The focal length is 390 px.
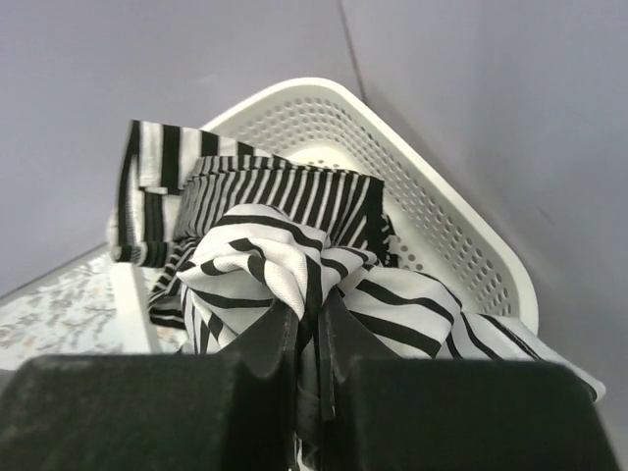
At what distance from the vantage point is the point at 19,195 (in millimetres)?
429

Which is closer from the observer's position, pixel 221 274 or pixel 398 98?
pixel 221 274

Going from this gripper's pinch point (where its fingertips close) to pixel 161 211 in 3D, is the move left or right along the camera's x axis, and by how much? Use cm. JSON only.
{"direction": "left", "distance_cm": 10.4}

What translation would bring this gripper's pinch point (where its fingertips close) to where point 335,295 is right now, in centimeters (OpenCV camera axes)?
(0.8, -0.2, -3.0)

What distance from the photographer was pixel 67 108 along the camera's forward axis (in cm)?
37.8

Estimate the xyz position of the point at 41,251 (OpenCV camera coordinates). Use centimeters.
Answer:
(-35.6, 1.5, 49.8)

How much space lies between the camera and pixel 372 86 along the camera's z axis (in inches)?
16.80

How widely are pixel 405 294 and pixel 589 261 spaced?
12.4cm

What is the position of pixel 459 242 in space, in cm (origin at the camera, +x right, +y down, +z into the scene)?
(12.7, 0.3, 33.6)

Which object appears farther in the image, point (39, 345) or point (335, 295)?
point (39, 345)

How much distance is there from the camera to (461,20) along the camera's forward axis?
8.09 inches

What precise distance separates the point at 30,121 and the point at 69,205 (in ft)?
0.384

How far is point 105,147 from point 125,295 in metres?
0.167

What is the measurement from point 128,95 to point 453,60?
0.320m

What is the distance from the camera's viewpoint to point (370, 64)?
0.396 meters

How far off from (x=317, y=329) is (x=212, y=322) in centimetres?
4.7

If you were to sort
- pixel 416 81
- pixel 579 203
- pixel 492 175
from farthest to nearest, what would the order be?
pixel 416 81 > pixel 492 175 > pixel 579 203

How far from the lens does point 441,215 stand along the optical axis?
0.341 metres

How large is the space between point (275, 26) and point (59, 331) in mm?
426

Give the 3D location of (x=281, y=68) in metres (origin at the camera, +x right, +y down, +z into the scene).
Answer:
(-0.037, -0.190, 0.425)

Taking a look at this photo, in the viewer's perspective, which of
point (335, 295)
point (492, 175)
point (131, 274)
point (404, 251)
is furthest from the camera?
point (131, 274)

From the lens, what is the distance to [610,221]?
6.61 inches

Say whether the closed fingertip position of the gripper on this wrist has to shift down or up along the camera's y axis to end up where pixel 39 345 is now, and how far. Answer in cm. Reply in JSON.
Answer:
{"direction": "down", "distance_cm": 10.8}

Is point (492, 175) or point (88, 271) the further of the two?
point (88, 271)

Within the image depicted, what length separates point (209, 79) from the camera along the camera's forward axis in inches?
16.04

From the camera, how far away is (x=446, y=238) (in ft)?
1.157

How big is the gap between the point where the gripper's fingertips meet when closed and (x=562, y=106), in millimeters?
134
